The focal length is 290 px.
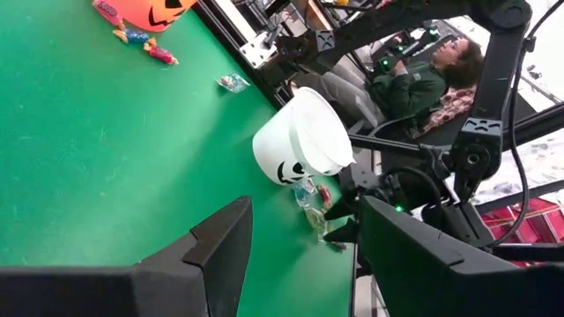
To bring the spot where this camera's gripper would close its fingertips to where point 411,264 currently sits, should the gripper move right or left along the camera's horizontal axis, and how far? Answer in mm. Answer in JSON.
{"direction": "right", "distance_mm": 22}

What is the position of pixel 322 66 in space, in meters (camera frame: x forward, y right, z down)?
(0.542, 0.073, -0.179)

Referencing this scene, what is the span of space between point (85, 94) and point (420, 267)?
349 mm

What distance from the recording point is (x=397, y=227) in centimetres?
7.8

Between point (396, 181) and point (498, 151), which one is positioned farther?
point (396, 181)

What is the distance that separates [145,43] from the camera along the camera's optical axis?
15.45 inches

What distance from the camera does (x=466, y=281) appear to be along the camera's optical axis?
0.174ft

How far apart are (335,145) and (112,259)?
0.370 meters

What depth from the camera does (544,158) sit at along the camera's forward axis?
2.250 m

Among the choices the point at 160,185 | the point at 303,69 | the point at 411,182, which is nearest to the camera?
the point at 160,185

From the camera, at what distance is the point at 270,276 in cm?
38.4

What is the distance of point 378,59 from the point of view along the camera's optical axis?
1.817 m

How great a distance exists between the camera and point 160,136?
350 millimetres

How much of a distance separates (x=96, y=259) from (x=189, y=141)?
182 mm

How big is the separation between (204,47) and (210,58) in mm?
22

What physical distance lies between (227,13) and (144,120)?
39.6 cm

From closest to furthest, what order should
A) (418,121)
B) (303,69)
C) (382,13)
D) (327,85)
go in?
(382,13) < (303,69) < (327,85) < (418,121)

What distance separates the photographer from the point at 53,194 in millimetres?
239

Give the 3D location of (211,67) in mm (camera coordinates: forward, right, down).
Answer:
(498, -126, -163)

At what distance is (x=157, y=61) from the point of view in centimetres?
40.2

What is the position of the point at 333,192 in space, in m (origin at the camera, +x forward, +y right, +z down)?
(0.637, 0.111, 0.070)

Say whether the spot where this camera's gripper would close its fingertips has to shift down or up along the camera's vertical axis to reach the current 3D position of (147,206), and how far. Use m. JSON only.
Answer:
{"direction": "down", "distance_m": 0.029}

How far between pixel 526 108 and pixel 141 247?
373.5 cm

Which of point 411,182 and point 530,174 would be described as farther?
point 530,174

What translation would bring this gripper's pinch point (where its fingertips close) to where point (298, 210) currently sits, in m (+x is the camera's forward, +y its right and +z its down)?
(0.394, 0.015, 0.068)

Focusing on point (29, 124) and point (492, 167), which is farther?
point (492, 167)

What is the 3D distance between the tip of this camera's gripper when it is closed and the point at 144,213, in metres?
0.240
